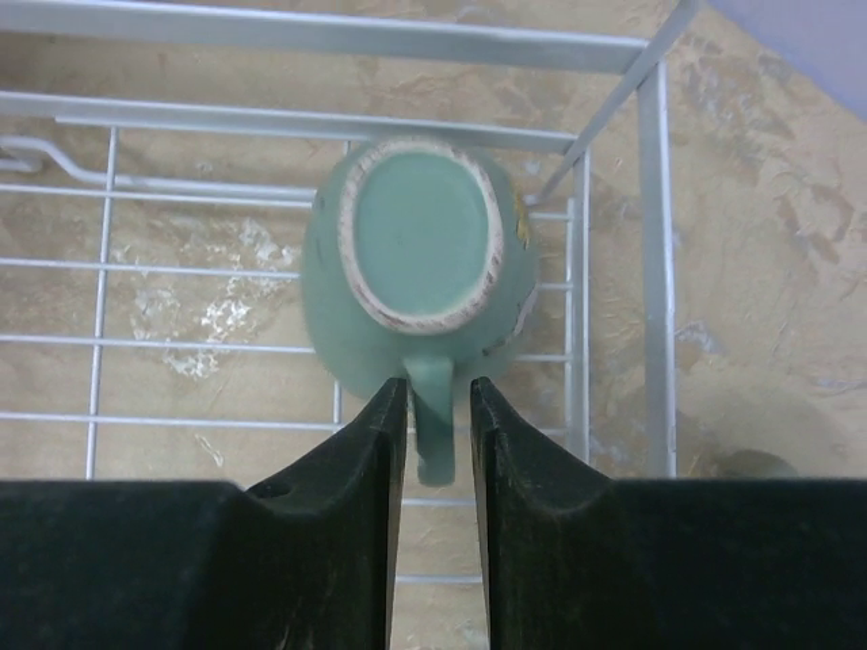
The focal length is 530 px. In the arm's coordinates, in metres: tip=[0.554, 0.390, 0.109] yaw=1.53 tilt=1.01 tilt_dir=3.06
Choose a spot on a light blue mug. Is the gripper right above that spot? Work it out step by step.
Light blue mug: pixel (423, 257)
Where the gripper would land: (438, 388)
Offset right in the image ≈ -0.005 m
Offset up in the image ≈ 0.031 m
Image right, in the arm's axes = (cos(yaw), sin(yaw)) = (cos(1.53), sin(1.53)) = (0.041, 0.999)
Image up, in the arm's axes = (-sin(yaw), cos(yaw)) = (-0.999, 0.041)
Move = offset right · image right + offset up · image up = -0.005 · (0.041, 0.999) + 0.031 · (-0.999, 0.041) = (-0.031, -0.004) m
Goal = tip + move = (0.554, 0.390) + (-0.031, -0.004) = (0.523, 0.386) m
Length of the move = √((-0.031)² + (-0.004)²) = 0.031 m
Lined up (within 0.02 m)? 0.031 ≥ 0.02, so no
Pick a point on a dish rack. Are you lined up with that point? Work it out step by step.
Dish rack: pixel (633, 60)
Where the gripper would land: (438, 388)
Offset right in the image ≈ 0.051 m
Offset up in the image ≈ 0.086 m
Image right, in the arm's axes = (cos(yaw), sin(yaw)) = (cos(1.53), sin(1.53)) = (0.041, 0.999)
Image up, in the arm's axes = (-sin(yaw), cos(yaw)) = (-0.999, 0.041)
Move = offset right · image right + offset up · image up = 0.051 · (0.041, 0.999) + 0.086 · (-0.999, 0.041) = (-0.084, 0.054) m
Goal = tip + move = (0.554, 0.390) + (-0.084, 0.054) = (0.470, 0.444) m
Length of the move = √((-0.084)² + 0.054²) = 0.100 m
Lined up (within 0.02 m)? 0.100 ≥ 0.02, so no
